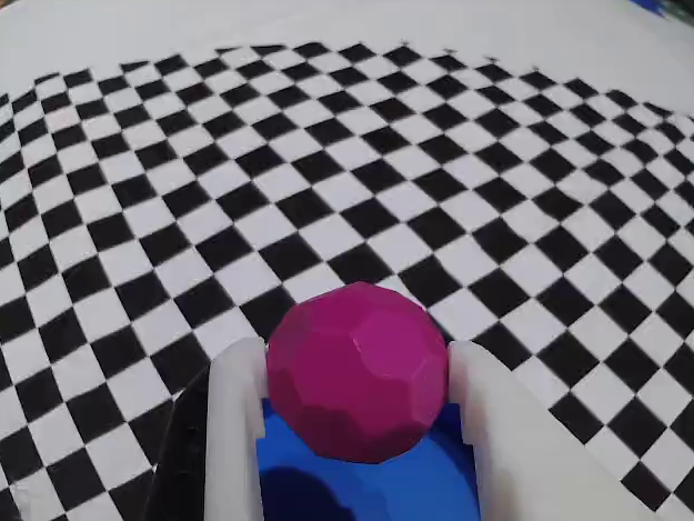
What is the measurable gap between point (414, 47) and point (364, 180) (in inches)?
5.28

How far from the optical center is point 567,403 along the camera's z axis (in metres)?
0.21

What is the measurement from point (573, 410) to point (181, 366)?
0.14 metres

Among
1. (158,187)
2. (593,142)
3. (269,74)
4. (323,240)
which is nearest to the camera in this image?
(323,240)

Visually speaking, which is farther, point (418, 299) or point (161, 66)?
point (161, 66)

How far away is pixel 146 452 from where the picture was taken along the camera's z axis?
0.616 ft

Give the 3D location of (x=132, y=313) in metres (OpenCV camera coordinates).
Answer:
(-0.085, 0.021, 0.225)

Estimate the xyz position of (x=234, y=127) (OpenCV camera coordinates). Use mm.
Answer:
(-58, -68, 303)

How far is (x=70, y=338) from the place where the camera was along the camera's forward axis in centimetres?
21.6

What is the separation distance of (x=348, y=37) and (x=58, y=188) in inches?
8.13

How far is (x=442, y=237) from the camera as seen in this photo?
0.26 meters

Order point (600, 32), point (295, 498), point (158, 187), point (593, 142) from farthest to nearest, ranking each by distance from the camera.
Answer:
1. point (600, 32)
2. point (593, 142)
3. point (158, 187)
4. point (295, 498)

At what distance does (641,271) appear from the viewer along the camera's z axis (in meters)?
0.25

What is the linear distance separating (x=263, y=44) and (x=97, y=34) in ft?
0.44

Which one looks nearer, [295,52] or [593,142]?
[593,142]

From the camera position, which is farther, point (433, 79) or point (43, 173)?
point (433, 79)

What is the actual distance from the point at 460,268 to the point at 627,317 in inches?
2.96

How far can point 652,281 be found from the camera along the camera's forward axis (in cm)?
24.4

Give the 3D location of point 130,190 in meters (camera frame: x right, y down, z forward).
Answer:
(-0.103, -0.033, 0.270)

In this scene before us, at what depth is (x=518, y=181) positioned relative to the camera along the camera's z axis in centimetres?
28.3

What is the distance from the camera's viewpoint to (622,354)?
22.0cm

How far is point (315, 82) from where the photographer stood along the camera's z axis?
331 millimetres

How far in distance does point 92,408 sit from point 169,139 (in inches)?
5.98
